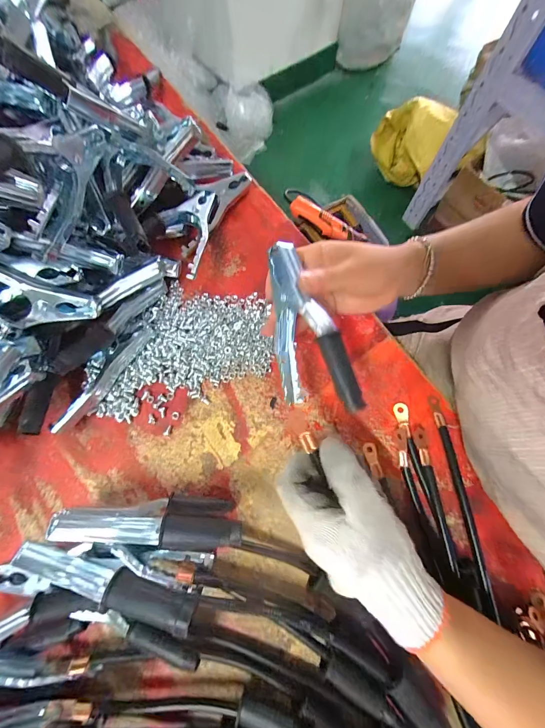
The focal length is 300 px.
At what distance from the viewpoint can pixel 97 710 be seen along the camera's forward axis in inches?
9.80

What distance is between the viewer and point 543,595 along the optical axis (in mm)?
283

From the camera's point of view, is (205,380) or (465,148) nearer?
(205,380)

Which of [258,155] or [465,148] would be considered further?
[258,155]

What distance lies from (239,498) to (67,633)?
0.182 m

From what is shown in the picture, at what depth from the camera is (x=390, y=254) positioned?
27.4cm

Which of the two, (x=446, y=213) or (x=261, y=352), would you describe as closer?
(x=261, y=352)

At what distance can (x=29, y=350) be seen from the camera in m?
0.292

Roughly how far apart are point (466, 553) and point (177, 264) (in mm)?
427

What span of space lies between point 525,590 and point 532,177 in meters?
1.435

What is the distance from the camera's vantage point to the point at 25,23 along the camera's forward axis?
325 millimetres

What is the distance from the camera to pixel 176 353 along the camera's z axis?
1.115ft

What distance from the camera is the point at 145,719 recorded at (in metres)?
0.251

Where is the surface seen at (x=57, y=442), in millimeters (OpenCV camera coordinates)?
(-228, 83, 322)

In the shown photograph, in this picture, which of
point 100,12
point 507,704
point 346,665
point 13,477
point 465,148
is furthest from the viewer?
point 465,148

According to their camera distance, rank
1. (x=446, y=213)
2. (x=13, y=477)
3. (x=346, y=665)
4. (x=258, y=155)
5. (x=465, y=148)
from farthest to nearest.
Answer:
(x=258, y=155) → (x=446, y=213) → (x=465, y=148) → (x=13, y=477) → (x=346, y=665)

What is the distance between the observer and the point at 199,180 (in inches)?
15.06

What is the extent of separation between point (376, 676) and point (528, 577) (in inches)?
6.81

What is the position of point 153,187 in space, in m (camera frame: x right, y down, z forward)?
(-0.139, -0.206, 0.354)

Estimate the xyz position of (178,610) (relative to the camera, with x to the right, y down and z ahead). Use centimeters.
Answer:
(-6.1, 15.9, 19.6)

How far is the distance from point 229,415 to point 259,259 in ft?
0.663

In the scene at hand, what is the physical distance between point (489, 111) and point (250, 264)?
3.523ft

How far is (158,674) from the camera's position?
0.877 ft
